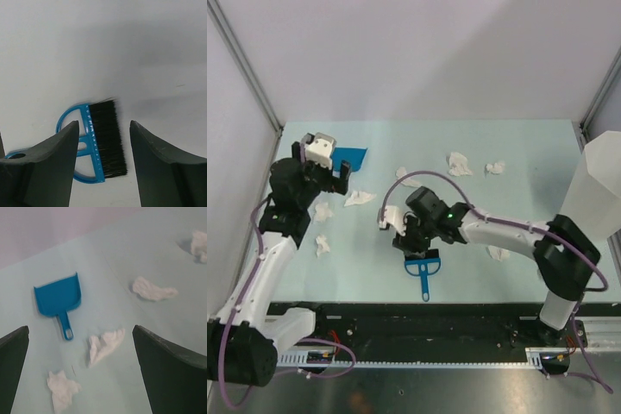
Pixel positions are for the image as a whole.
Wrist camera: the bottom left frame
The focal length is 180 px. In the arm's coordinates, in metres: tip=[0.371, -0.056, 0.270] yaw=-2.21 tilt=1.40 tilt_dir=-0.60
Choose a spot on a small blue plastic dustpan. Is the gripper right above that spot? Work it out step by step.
Small blue plastic dustpan: pixel (58, 299)
Spot straight below the gripper: (109, 375)
Gap right in the picture ≈ -0.117 m
Gap up in the picture ≈ 0.193 m
Picture right, in the arm's axes = (cos(yaw), sin(yaw)) = (cos(-2.21), sin(-2.21)) = (-0.597, -0.803)
Picture up, in the arm's axes = (-sin(yaw), cos(yaw)) = (0.803, -0.597)
Move = gap right × picture right + gap up × picture up = -0.117 × (-0.597, -0.803) + 0.193 × (0.803, -0.597) = (0.225, -0.021) m
Goal = tip + move = (0.371, -0.056) + (0.225, -0.021) = (0.596, -0.077) m
Distance to move = √(0.225² + (-0.021)²) = 0.226 m
Lined up (within 0.02 m)? 0.226 ≥ 0.02, so no
